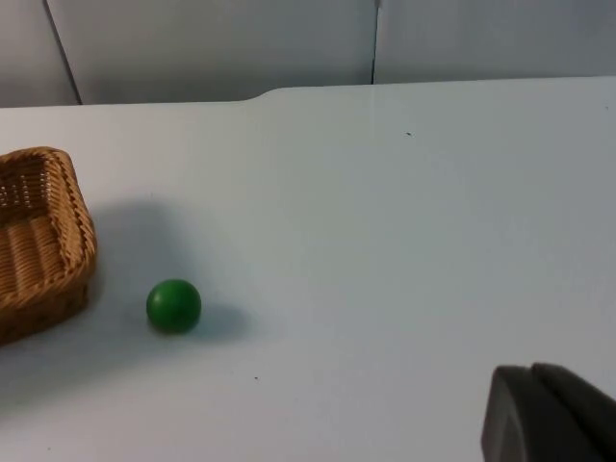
(1) How far are the point at x=50, y=85 and the point at x=440, y=200 from each other?
A: 22 in B: 10 in
Solution: A
(2) Determine whether the point at x=50, y=85 is positioned farther from the camera than the point at x=570, y=331.
A: No B: Yes
Solution: B
(3) What depth does the camera see the point at x=199, y=83 at?
A: 31 in B: 15 in
Solution: A
(4) Give me the depth of the point at x=29, y=241.
A: 7 in B: 22 in C: 15 in D: 10 in
Solution: B
(5) Is the point at x=269, y=148 more in the foreground than the point at x=246, y=81?
A: Yes B: No
Solution: A
